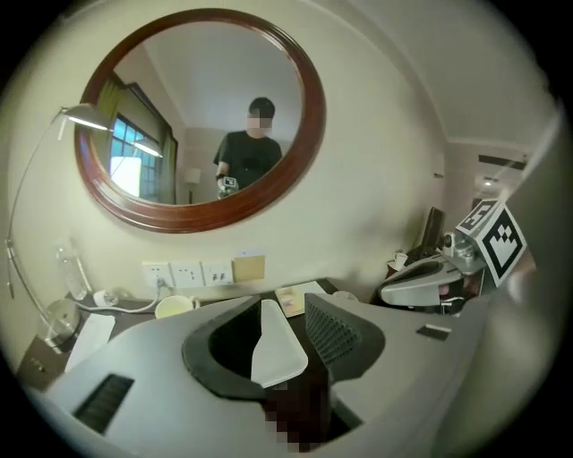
Along the viewing direction, how far away is point 367,114? Answer: 44.6 centimetres
What depth does the camera see point 200,301 at? Answer: 38.0 centimetres
Point 280,106 to point 200,301, how far? Answer: 66.6 centimetres
Point 260,182 vs point 392,278: is the first one nearer the camera? Answer: No
Point 280,106 is how far from the camera? Answer: 31.6 centimetres
